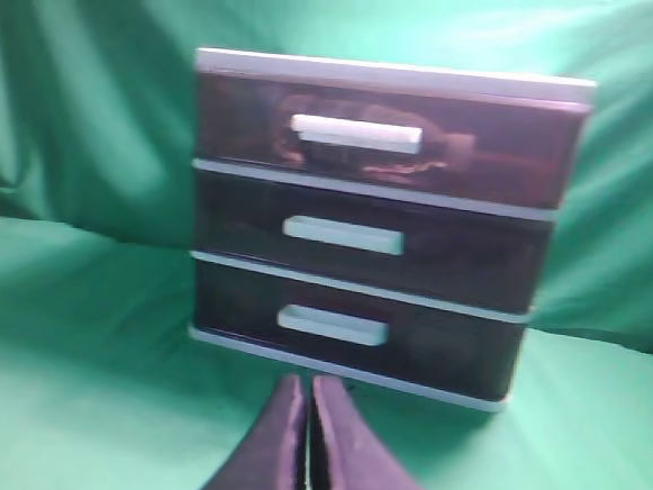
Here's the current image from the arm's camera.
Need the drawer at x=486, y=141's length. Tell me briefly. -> Around 30.6 centimeters long.
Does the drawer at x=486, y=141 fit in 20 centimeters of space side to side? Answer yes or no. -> Yes.
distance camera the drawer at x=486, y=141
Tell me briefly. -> Around 41.8 centimeters.
